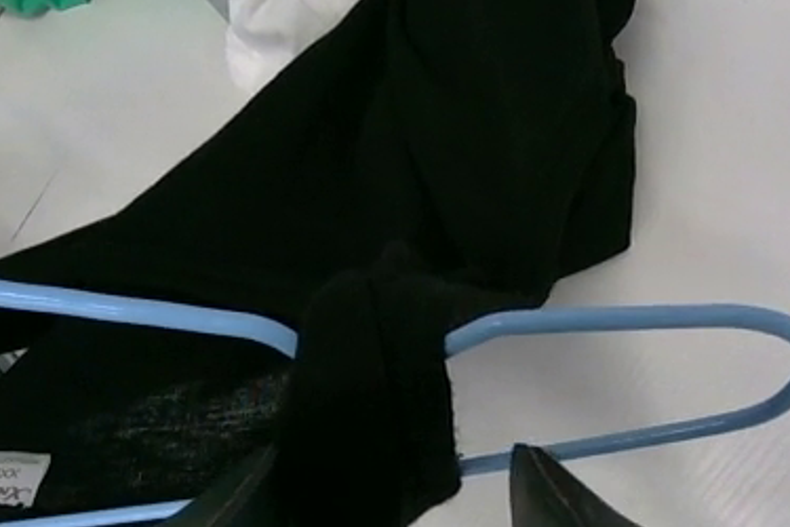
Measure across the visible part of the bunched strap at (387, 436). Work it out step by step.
Actual size: about 3.2 cm
Endpoints: (283, 406), (457, 456)
Apparent size = sqrt((457 - 283)^2 + (456 - 406)^2) = 181 px
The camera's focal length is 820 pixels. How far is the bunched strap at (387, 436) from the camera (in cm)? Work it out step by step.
Depth = focal length * actual size / apparent size = 820 * 3.2 / 181 = 14.5 cm
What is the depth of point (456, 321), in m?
0.149
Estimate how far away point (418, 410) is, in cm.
14.3
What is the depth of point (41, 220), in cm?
48.7
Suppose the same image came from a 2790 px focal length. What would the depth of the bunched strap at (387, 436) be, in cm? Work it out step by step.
Depth = focal length * actual size / apparent size = 2790 * 3.2 / 181 = 49.3 cm
